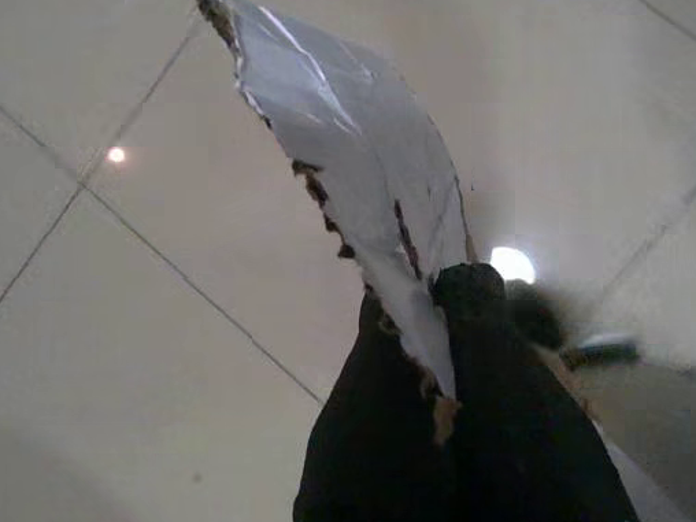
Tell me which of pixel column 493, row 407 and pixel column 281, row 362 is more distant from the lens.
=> Pixel column 281, row 362.
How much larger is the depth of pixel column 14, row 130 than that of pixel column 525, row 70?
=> 14.4cm.
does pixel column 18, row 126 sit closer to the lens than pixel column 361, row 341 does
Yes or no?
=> No.
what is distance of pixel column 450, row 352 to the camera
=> 7.2cm.
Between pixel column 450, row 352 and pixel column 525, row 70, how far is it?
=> 55.5cm.
